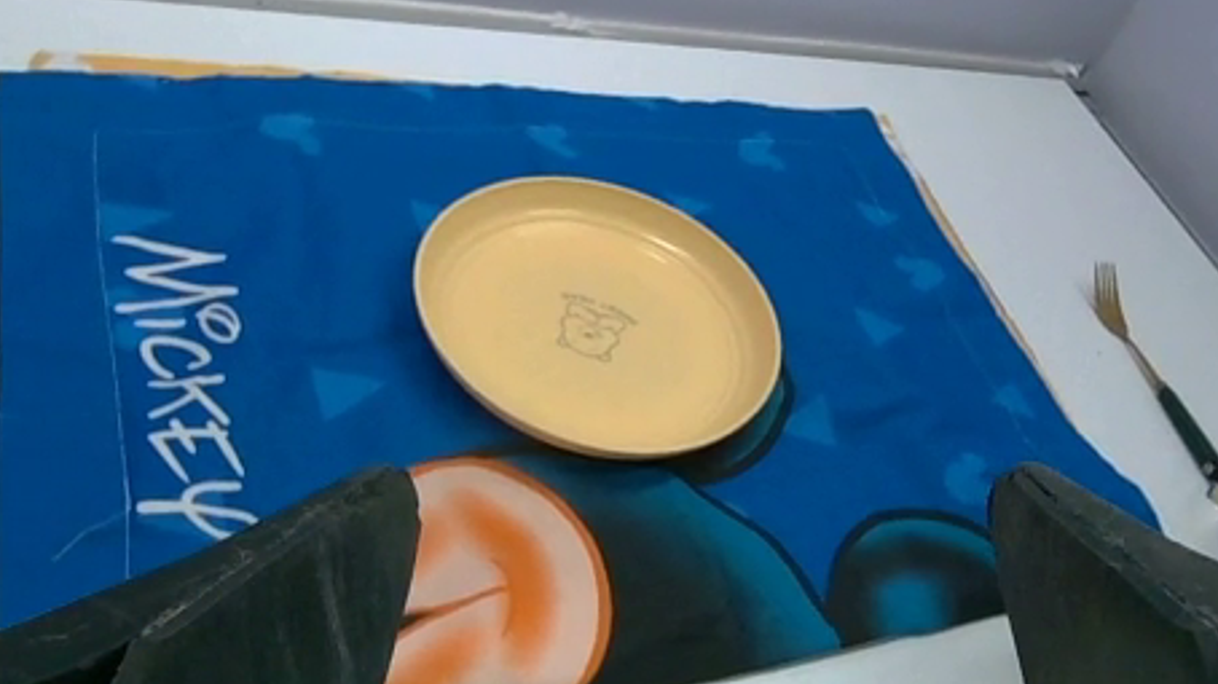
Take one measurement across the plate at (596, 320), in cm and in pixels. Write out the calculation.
Physical span ≈ 20.0 cm
Edge pixels: (425, 233), (764, 402)
Span in pixels = sqrt((764 - 425)^2 + (402 - 233)^2) = 379 px
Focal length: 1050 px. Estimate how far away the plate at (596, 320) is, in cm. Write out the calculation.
Depth = focal length * physical span / span in pixels = 1050 * 20.0 / 379 = 55.4 cm
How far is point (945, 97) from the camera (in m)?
0.894
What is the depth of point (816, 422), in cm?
59.0
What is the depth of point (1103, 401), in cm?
70.1
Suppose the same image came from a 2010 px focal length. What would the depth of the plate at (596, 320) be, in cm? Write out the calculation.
Depth = focal length * physical span / span in pixels = 2010 * 20.0 / 379 = 106.1 cm
